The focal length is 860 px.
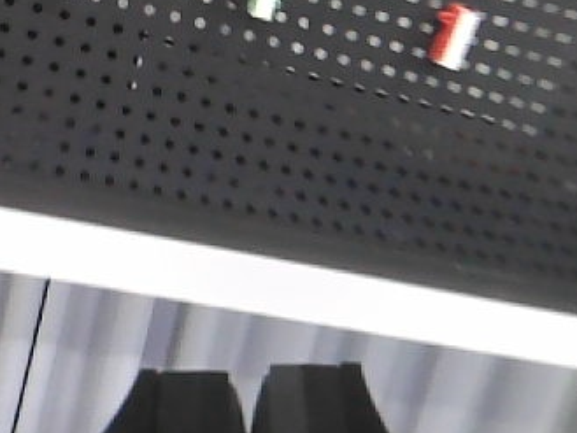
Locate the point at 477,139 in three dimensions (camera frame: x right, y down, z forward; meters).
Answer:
(0.129, -0.053, 0.596)

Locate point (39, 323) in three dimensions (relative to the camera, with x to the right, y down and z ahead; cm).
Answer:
(-37.1, 16.0, 127.4)

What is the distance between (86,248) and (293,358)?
2.720 feet

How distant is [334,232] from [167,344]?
0.83 m

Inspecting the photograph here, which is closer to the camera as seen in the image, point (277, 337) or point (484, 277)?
point (484, 277)

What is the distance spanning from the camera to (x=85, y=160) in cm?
53.9

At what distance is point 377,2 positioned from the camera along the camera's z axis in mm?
546

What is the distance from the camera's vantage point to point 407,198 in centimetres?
59.8

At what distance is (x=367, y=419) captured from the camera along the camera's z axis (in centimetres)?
10.4

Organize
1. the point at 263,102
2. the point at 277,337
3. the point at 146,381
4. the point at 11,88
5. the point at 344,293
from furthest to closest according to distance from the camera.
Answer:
the point at 277,337, the point at 344,293, the point at 263,102, the point at 11,88, the point at 146,381

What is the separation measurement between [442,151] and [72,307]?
2.739 ft

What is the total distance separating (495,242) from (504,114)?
9.4cm

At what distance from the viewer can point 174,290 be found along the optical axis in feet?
1.80

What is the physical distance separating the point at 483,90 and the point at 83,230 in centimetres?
27.9

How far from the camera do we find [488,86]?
1.911 ft

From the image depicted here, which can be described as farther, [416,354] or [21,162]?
[416,354]

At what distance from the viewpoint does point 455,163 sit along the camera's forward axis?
23.50 inches

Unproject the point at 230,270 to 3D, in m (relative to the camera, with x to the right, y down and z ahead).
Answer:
(-0.039, 0.036, 0.574)

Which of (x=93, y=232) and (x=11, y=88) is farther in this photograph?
(x=93, y=232)

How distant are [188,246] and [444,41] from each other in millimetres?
213

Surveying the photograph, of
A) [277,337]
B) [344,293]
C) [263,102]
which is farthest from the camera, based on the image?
[277,337]

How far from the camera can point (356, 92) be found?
1.849 ft

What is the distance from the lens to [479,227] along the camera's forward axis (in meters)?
0.62
